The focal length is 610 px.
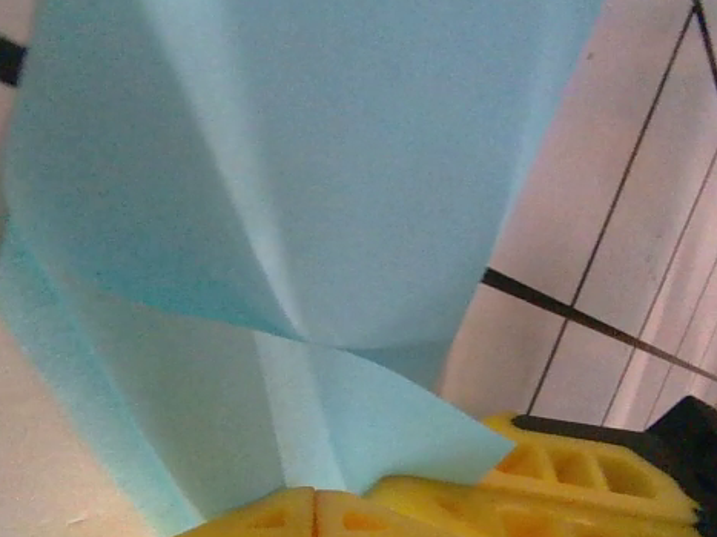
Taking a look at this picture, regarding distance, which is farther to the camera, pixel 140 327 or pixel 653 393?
pixel 653 393

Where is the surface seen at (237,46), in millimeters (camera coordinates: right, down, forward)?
(-15, -27, 74)

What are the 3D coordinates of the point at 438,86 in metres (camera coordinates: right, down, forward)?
(0.013, -0.031, 0.107)

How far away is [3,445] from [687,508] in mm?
126

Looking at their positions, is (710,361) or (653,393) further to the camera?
(710,361)

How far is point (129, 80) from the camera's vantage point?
6.4 centimetres

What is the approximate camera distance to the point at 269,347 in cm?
9.4

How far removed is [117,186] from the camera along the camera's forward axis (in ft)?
0.218

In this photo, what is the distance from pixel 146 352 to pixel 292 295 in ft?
0.085

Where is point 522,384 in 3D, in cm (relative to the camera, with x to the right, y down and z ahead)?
(4.9, 3.5, 18.4)

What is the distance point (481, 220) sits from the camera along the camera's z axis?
134 millimetres

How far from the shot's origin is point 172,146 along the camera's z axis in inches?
2.78

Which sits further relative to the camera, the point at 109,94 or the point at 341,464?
the point at 341,464

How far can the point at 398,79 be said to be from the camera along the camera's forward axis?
9.8 cm

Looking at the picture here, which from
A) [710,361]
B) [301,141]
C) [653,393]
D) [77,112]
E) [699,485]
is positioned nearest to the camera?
[77,112]

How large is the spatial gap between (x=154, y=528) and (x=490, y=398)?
0.106 meters

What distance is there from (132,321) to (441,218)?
6.7 cm

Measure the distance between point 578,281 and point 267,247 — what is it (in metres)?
0.133

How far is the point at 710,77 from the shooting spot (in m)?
0.231

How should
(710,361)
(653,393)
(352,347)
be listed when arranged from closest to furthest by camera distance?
(352,347) → (653,393) → (710,361)

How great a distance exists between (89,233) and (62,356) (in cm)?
1.5

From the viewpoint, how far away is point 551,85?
13.9cm

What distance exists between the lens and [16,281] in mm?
61
